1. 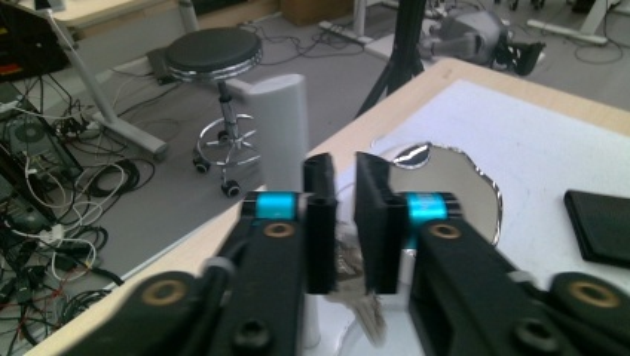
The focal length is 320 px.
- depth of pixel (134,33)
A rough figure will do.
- Seen from the camera, pixel (134,33) lies at a depth of 1.5 metres.
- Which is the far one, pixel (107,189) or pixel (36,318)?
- From the camera's viewpoint, the farther of pixel (107,189) and pixel (36,318) is pixel (107,189).
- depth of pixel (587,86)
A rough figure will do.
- Pixel (587,86) appears at a camera distance of 1.8 metres.
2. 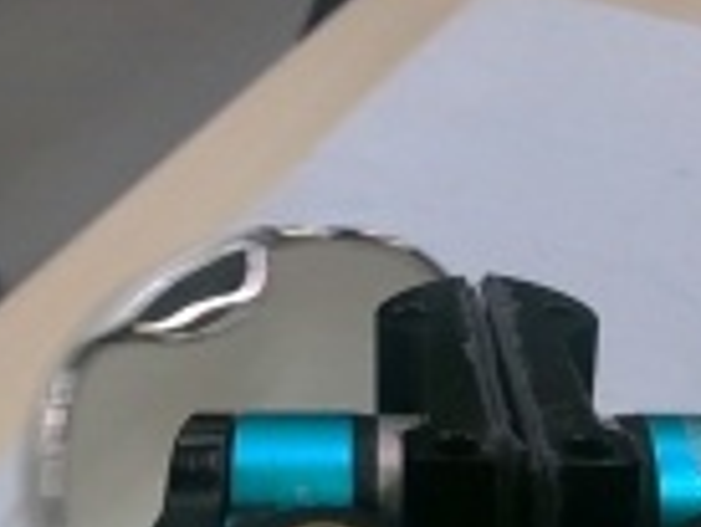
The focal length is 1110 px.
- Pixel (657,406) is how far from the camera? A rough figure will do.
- Pixel (657,406) lies at roughly 0.4 metres from the camera.
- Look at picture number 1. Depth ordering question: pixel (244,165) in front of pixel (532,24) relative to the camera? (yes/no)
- Yes
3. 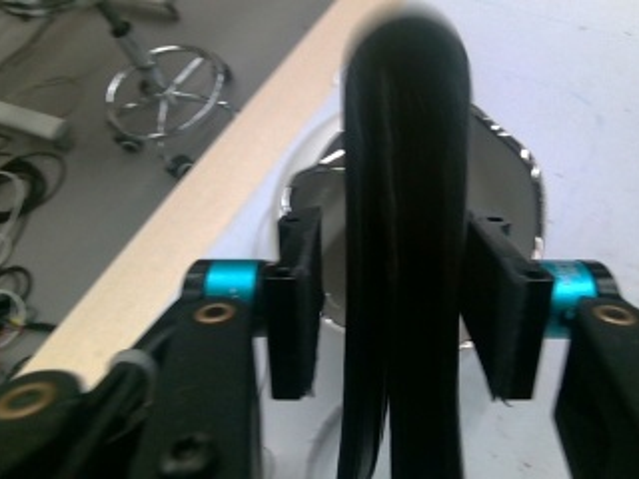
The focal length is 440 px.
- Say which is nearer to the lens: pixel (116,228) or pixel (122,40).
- Of pixel (116,228) and pixel (122,40), the lower depth value goes to pixel (122,40).
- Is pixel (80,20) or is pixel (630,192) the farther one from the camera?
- Comparing how far pixel (80,20) and pixel (630,192) are from the camera, the farther is pixel (80,20).
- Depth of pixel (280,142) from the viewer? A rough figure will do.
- From the look of it, pixel (280,142) is 0.4 metres from the camera.
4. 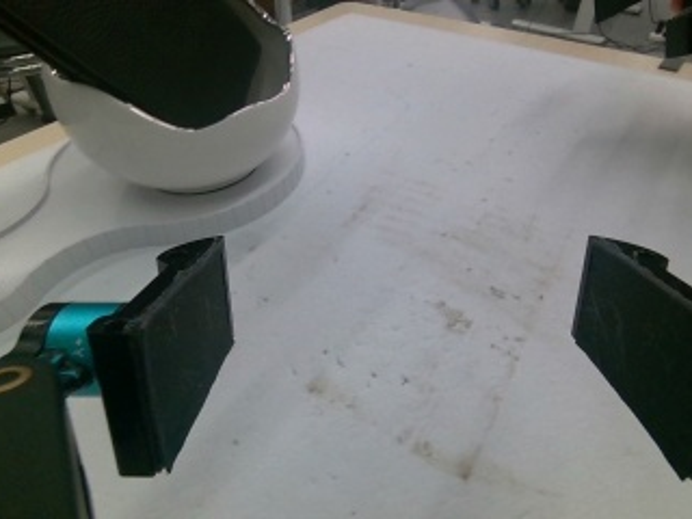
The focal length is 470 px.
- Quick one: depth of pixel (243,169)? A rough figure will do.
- The camera depth at pixel (243,169) is 0.3 metres.
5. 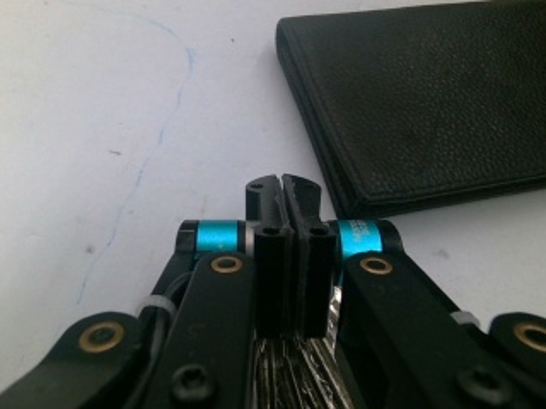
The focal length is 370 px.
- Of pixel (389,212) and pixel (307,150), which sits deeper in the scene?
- Of pixel (389,212) and pixel (307,150), the camera is farther from pixel (307,150).
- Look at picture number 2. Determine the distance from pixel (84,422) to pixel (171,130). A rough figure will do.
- The real-world distance between pixel (84,422) and pixel (171,130) is approximately 1.4 metres.
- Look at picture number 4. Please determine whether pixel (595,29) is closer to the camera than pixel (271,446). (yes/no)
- No
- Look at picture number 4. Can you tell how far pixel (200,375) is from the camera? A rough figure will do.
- The distance from the camera to pixel (200,375) comes out to 0.1 metres.
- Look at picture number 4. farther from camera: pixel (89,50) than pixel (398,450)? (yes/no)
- Yes
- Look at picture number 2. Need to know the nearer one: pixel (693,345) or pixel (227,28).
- The nearer to the camera, of pixel (693,345) and pixel (227,28), is pixel (693,345).
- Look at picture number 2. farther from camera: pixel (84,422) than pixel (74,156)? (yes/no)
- No
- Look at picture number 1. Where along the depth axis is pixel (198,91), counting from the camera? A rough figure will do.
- The camera depth at pixel (198,91) is 1.9 metres.
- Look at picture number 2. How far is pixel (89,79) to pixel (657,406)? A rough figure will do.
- Straight-line distance, pixel (89,79) to pixel (657,406): 1.5 metres.
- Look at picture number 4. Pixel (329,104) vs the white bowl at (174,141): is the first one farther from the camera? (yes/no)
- Yes
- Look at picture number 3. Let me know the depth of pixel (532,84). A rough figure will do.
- The distance between the lens and pixel (532,84) is 0.3 metres.
